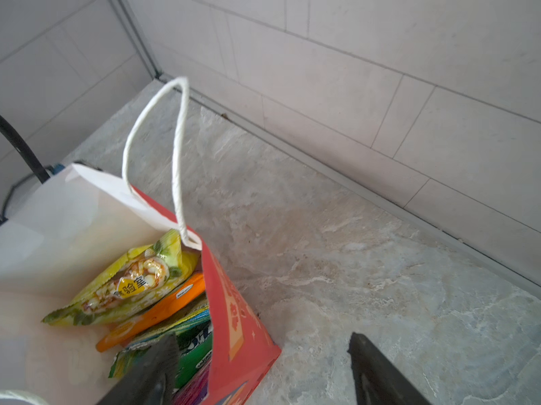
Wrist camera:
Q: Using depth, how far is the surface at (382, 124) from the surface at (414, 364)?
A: Just about 32.1 cm.
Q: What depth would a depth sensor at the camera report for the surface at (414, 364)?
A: 31.6 cm, roughly.
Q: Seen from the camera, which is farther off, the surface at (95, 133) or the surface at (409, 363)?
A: The surface at (95, 133) lies farther out.
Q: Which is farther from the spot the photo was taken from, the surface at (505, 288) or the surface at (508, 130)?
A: My answer is the surface at (505, 288).
